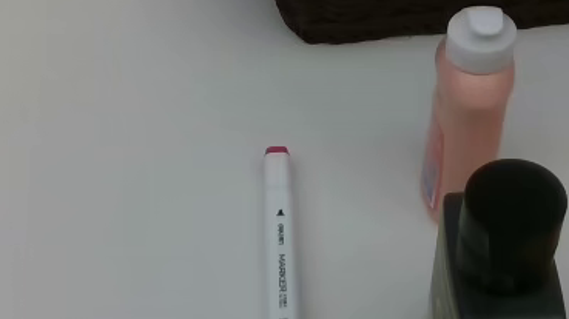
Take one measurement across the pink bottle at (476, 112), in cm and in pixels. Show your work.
Real span: about 3.1 cm
Opposite edges: (432, 107), (502, 115)
Span in the image = sqrt((502 - 432)^2 + (115 - 107)^2) = 70 px
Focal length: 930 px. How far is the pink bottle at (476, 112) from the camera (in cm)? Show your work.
Distance from the camera = focal length * real span / span in the image = 930 * 3.1 / 70 = 41.2 cm
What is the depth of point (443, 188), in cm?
43.6
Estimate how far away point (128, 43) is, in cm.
53.6
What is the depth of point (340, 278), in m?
0.44
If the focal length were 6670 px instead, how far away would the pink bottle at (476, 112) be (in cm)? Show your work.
Distance from the camera = focal length * real span / span in the image = 6670 * 3.1 / 70 = 295.4 cm
